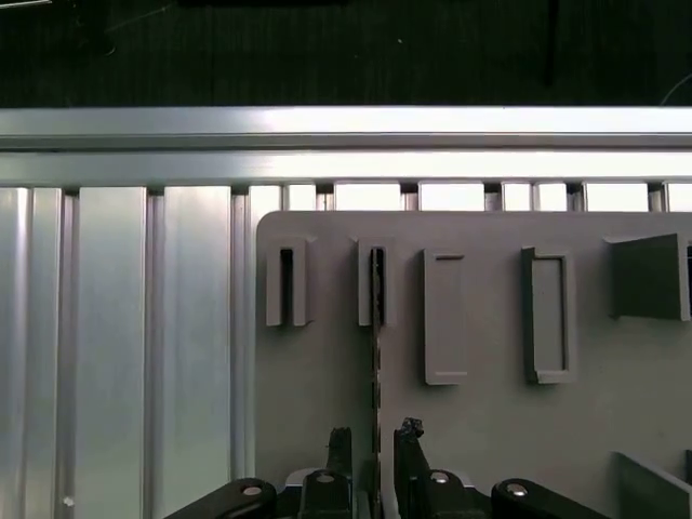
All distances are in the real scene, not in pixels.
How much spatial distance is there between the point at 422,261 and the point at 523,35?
1.109 meters

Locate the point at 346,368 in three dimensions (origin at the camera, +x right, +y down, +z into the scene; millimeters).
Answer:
(1, 46, 190)

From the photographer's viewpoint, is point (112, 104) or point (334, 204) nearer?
point (334, 204)

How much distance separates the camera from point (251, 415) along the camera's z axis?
192 mm

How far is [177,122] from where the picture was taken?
0.652 feet

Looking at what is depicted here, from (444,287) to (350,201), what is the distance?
58 mm

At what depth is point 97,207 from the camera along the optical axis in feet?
0.647

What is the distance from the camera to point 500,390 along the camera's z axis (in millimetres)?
190

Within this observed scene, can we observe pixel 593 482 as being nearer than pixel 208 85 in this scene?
Yes

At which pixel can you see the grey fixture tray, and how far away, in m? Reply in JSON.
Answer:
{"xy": [487, 434], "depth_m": 0.189}

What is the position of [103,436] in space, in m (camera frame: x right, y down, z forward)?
(-0.110, 0.078, 0.192)

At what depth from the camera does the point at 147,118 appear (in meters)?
0.199

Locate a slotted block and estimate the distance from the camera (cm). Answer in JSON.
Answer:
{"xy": [364, 283], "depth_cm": 16.9}

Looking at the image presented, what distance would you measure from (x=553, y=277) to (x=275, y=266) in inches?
4.64

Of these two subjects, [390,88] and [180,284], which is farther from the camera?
[390,88]

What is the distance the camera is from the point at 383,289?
16.9cm

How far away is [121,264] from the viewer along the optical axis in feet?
0.643

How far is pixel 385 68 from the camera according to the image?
1.032 metres

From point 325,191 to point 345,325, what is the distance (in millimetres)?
63
